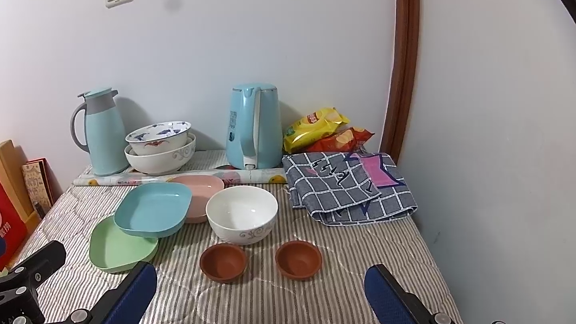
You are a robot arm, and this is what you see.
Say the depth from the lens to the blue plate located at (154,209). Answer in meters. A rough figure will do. About 0.44 m.
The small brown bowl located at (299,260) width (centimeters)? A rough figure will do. roughly 7 cm
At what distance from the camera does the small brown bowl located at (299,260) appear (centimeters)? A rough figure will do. The camera is 38 cm from the small brown bowl located at (299,260).
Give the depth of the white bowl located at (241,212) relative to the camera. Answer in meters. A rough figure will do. Looks like 0.46 m.
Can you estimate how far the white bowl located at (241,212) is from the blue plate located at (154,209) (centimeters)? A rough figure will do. Somewhere around 17 cm.
